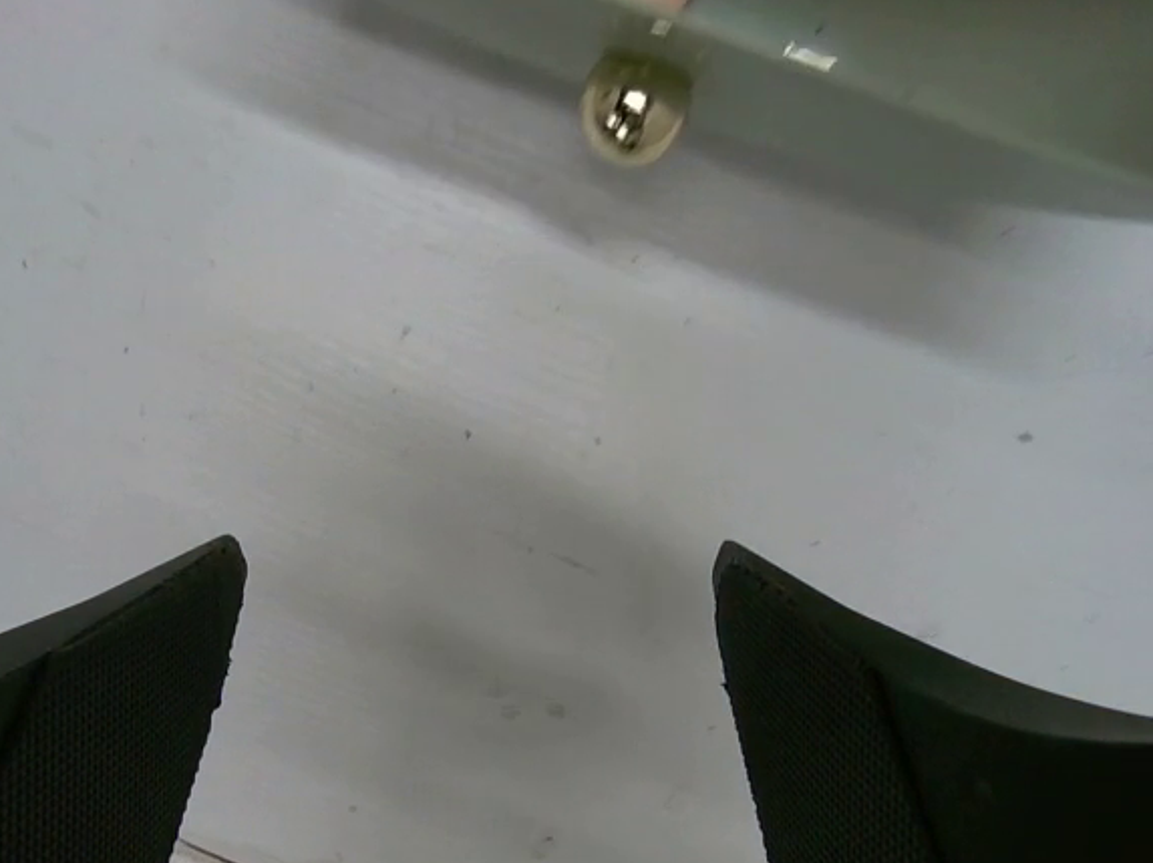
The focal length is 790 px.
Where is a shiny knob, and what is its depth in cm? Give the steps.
Position in the image: (636, 97)
Opposite edges: (620, 164), (646, 57)
Apparent size = √((646 - 620)² + (164 - 57)²) = 110 px
Actual size ≈ 2.1 cm
Depth = focal length · actual size / apparent size = 790 · 2.1 / 110 = 15.1 cm
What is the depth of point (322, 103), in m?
0.219
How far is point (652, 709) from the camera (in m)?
0.258
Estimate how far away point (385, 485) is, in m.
0.245
